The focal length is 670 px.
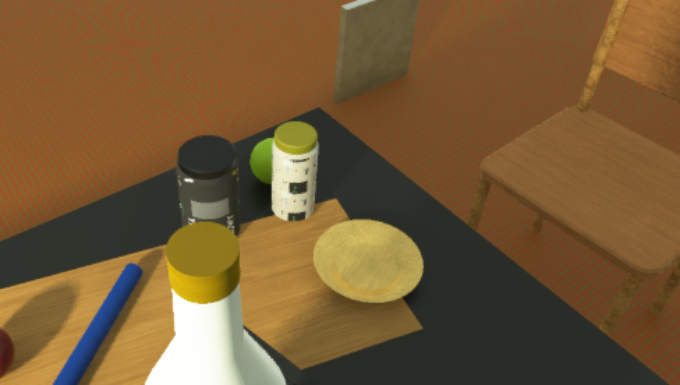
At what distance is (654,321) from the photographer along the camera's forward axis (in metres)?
1.951

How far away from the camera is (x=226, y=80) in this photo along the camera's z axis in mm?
2644

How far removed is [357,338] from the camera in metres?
0.840

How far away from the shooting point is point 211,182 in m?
0.836

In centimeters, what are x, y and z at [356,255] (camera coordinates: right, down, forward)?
(2.0, 8.6, 93.2)

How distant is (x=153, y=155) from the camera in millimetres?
2277

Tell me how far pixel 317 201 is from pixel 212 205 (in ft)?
0.648

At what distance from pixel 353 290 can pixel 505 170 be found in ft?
2.851

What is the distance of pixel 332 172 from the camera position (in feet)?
3.476

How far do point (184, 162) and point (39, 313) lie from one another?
0.266m

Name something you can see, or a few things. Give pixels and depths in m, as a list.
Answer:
- jar (209, 182): 0.835 m
- bottle (213, 380): 0.304 m
- plate (368, 261): 0.926 m

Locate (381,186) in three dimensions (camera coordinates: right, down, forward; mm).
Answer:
(61, -10, 1045)

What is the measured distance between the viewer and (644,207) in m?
1.591

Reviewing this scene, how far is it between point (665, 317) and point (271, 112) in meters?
1.406

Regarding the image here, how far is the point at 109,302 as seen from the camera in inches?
31.90
